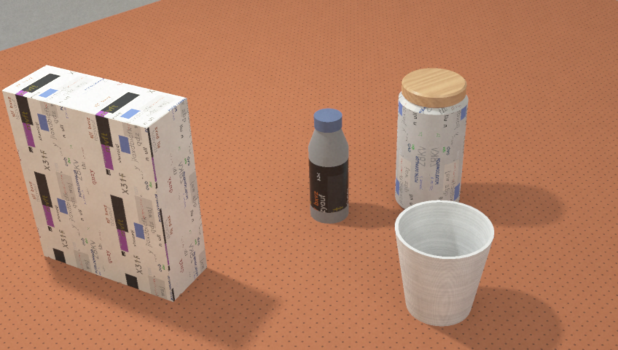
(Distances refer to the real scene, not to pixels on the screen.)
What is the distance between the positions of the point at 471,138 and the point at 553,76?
0.228 meters

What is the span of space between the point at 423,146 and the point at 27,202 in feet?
1.539

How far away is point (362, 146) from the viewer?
106.1 cm

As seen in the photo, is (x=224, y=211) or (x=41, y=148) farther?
(x=224, y=211)

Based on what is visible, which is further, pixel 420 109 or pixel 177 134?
pixel 420 109

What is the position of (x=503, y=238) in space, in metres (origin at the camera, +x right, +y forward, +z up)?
(0.210, 0.892, -0.069)

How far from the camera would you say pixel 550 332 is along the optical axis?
0.770m

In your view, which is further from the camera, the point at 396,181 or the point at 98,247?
the point at 396,181

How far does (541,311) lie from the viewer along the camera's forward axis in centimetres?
79.4

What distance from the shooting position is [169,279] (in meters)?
0.803

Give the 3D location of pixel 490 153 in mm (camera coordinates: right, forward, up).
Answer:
(229, 1040, 27)

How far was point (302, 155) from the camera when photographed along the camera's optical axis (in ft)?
3.435

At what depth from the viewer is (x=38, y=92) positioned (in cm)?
77.3

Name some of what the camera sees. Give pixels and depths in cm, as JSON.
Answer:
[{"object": "box", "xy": [110, 178], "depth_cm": 76.9}, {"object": "bottle", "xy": [329, 168], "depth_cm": 88.4}]

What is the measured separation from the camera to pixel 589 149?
1041 millimetres

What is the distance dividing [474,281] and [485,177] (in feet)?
0.867

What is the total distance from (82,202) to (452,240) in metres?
0.364

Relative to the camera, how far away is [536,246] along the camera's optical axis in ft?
2.886
